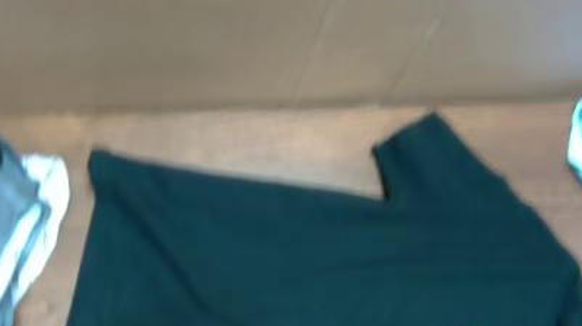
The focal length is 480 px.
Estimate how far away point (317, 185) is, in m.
0.624
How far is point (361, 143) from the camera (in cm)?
66.0
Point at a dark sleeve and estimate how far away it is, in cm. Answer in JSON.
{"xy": [432, 171], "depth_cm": 64.9}
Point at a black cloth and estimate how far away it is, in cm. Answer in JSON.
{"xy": [276, 297], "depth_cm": 55.4}
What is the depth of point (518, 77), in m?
0.678
